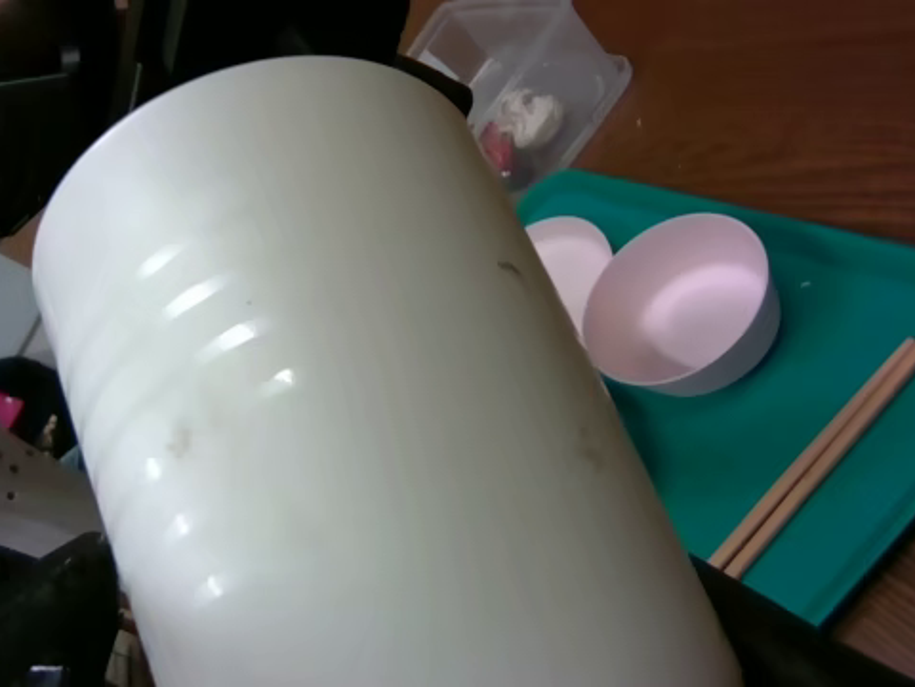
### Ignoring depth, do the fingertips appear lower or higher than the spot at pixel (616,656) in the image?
Higher

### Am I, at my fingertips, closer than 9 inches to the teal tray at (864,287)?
No

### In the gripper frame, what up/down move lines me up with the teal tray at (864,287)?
Down: 1.7 inches

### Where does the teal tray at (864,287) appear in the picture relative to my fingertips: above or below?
Above

